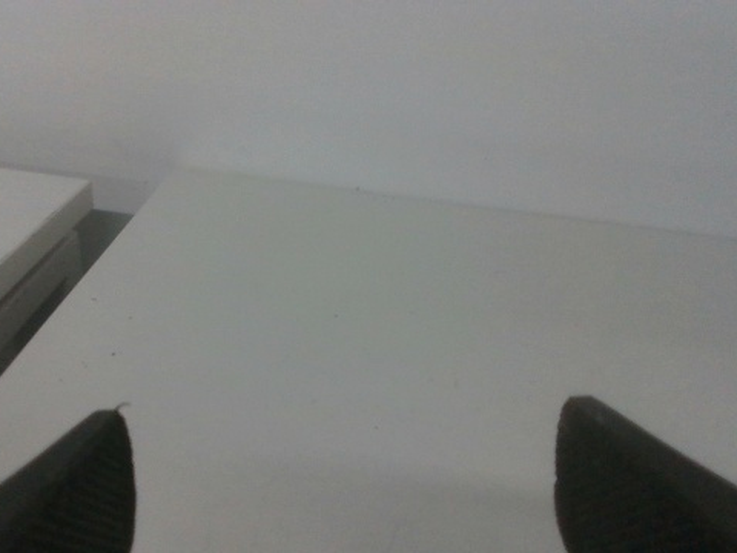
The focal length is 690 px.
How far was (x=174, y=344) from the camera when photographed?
0.41m

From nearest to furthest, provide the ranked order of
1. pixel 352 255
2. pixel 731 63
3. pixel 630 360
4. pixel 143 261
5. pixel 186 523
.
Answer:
pixel 186 523 → pixel 630 360 → pixel 143 261 → pixel 352 255 → pixel 731 63

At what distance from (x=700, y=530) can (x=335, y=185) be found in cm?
57.6

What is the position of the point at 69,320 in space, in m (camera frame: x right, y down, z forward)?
(-0.184, 0.027, 0.420)

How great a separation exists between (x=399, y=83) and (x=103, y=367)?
34.5cm

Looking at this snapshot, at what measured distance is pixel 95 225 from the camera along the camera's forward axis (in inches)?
25.48

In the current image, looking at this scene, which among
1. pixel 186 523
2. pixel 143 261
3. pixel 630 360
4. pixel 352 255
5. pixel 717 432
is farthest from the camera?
pixel 352 255

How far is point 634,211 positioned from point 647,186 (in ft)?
0.08

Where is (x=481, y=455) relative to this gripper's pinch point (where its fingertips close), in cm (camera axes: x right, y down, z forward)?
(6.1, 6.3, 24.5)

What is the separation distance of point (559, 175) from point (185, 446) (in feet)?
1.40

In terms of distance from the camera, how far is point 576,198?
639 mm

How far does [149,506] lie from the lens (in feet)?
1.01

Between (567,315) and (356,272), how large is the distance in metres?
0.15

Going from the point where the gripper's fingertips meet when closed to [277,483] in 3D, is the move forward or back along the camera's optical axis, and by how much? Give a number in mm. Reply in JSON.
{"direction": "forward", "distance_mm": 211}

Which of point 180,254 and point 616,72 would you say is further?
point 616,72

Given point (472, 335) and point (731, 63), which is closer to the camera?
point (472, 335)

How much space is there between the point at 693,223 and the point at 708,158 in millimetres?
61

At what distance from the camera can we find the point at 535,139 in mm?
613

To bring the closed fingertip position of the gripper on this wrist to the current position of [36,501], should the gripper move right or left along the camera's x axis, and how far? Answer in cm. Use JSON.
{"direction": "left", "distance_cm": 3.8}

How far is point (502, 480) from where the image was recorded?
35.0 centimetres

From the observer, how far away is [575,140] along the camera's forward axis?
2.009ft

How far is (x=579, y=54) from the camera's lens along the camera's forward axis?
1.891 ft

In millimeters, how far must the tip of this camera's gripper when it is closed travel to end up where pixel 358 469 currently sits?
234

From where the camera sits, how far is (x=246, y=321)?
44.1 cm

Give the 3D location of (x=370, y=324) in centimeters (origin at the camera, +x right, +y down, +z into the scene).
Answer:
(0.1, 3.2, 45.6)

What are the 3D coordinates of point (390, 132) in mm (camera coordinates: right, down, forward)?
(19, -126, 612)
